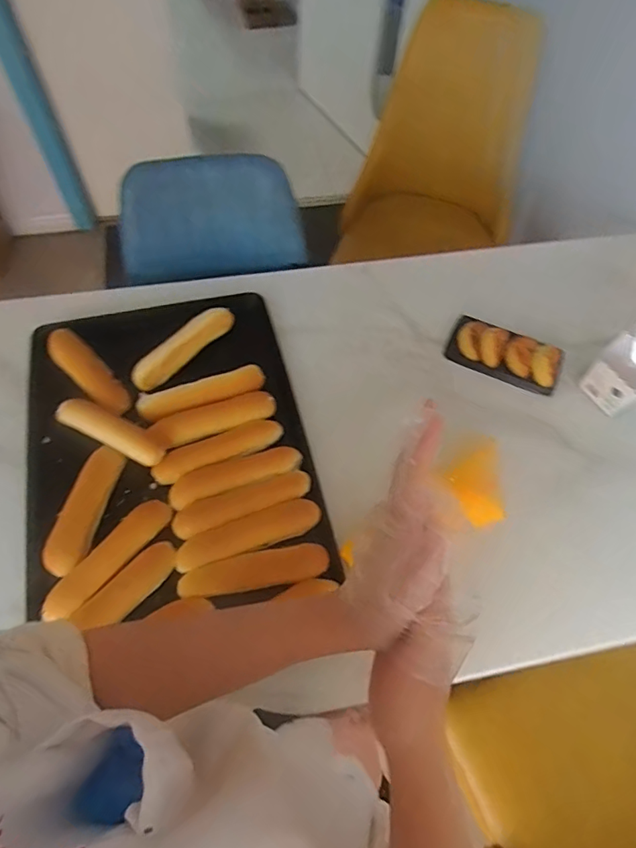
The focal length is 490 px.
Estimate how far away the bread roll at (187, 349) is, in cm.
83.1
